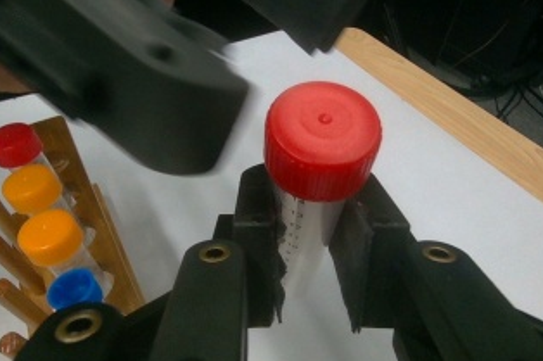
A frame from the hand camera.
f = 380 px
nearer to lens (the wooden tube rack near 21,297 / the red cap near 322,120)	The red cap.
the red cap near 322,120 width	1.6 cm.
